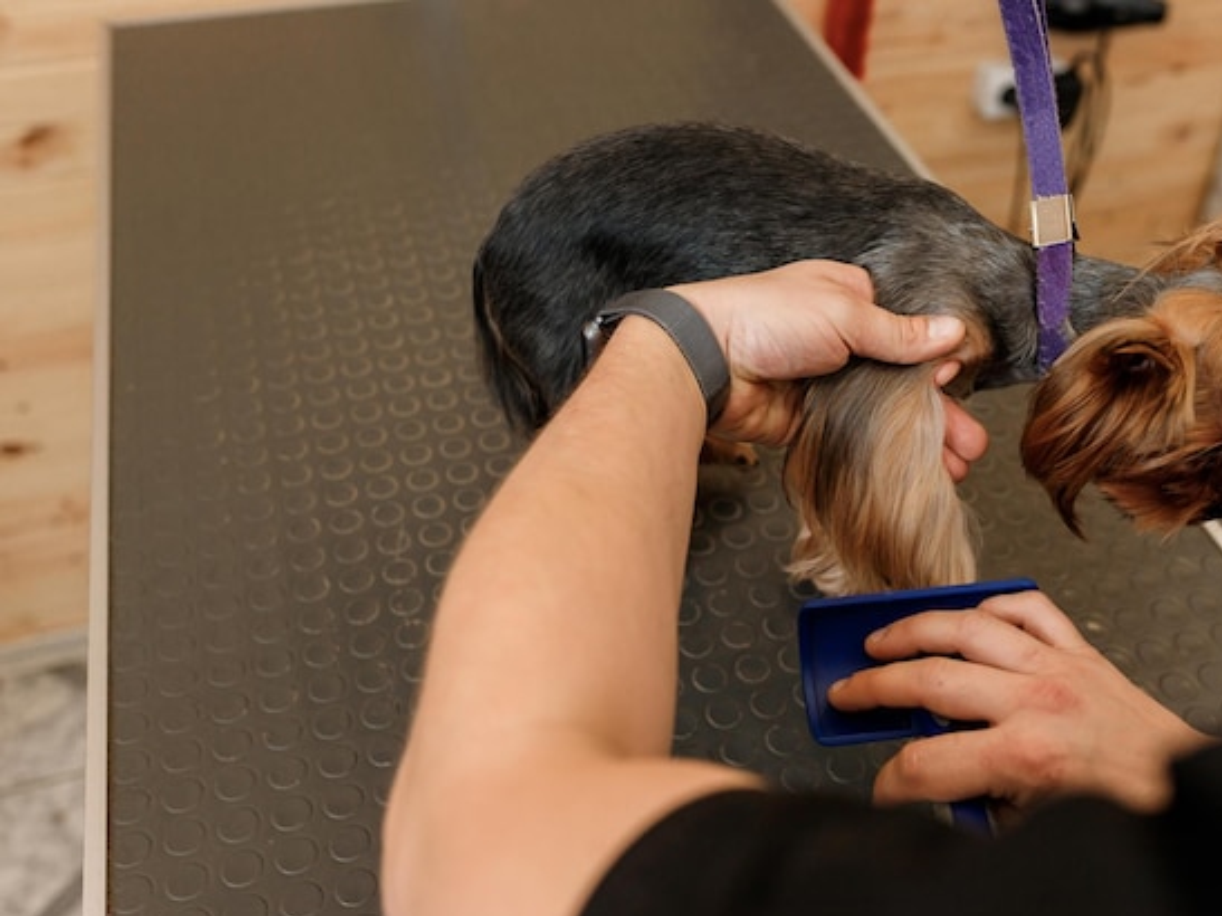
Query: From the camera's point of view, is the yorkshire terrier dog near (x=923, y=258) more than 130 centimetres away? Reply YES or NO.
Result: NO
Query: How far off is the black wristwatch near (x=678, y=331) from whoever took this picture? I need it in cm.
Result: Around 74.9 centimetres.
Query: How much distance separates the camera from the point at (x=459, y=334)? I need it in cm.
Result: Estimated at 108.0 centimetres.
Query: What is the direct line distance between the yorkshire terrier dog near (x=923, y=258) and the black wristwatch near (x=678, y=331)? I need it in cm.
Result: I get 20.5 centimetres.
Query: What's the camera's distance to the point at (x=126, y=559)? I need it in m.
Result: It's about 0.923 metres away.
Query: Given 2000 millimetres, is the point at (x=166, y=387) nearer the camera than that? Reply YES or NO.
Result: YES
